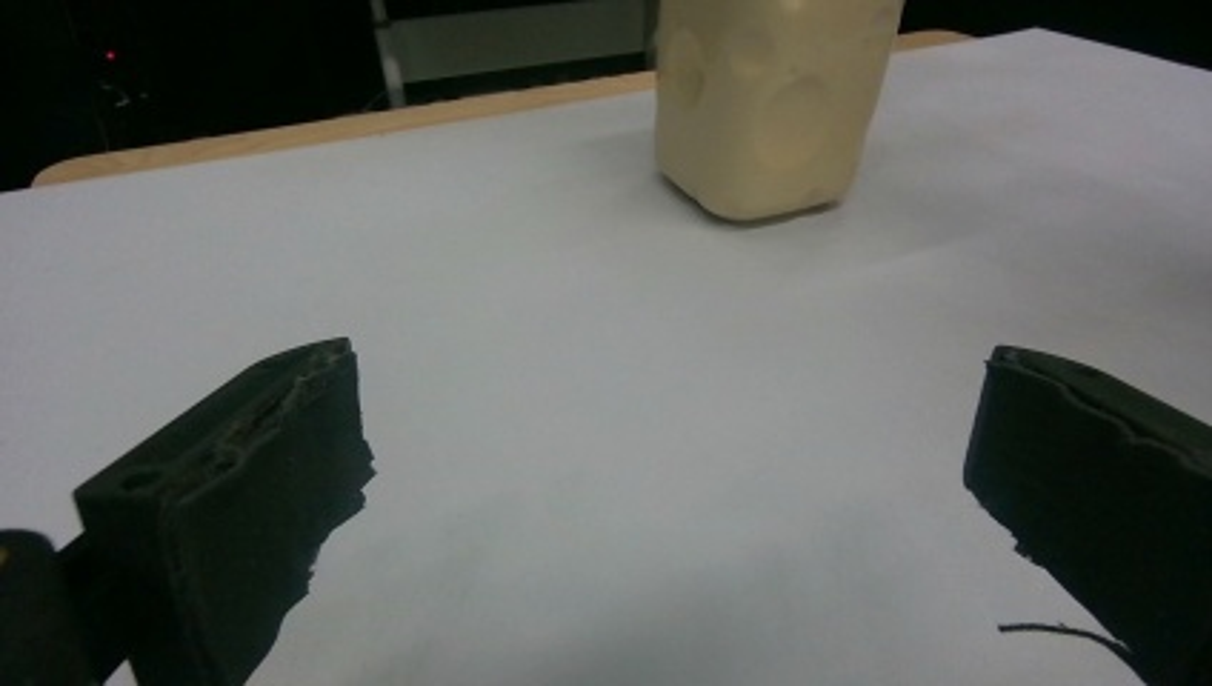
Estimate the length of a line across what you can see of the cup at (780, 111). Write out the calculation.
Physical size ≈ 9.8 cm
Endpoints: (656, 111), (873, 111)
Apparent size = 873 - 656 = 217 px
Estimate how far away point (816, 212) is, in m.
0.30
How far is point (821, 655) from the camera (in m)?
0.14
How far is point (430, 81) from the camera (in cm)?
159.5
